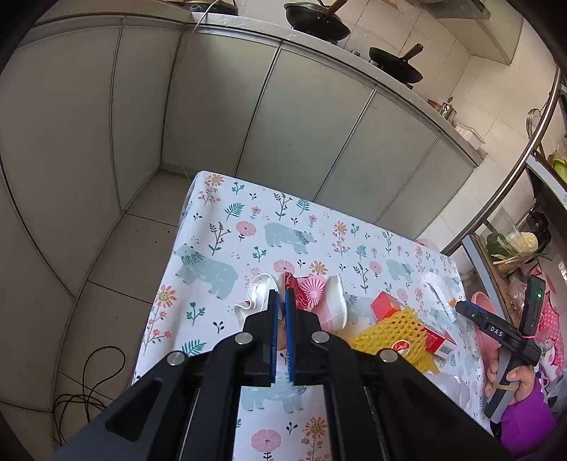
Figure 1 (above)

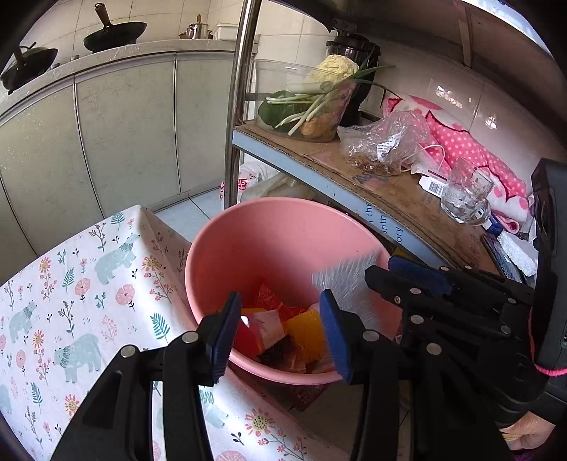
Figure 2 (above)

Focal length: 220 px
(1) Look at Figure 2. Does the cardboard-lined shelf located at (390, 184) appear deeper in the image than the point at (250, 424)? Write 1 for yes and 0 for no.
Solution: 1
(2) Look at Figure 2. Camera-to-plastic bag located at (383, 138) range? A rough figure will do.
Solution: 279 mm
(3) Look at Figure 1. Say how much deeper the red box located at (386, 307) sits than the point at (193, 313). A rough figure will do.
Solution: 40 mm
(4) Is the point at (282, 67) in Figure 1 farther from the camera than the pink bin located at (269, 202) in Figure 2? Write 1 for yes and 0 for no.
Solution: 1
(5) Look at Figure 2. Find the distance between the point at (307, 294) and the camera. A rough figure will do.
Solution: 373 mm
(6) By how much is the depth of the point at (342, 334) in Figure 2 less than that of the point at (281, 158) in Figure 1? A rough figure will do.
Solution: 823 mm
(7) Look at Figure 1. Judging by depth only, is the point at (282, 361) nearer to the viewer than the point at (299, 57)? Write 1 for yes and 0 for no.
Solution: 1
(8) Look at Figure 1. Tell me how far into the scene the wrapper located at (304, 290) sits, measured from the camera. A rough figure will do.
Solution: 160 mm
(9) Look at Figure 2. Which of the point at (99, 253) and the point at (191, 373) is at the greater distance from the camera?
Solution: the point at (99, 253)
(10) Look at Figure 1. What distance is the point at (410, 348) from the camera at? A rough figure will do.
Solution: 160 mm
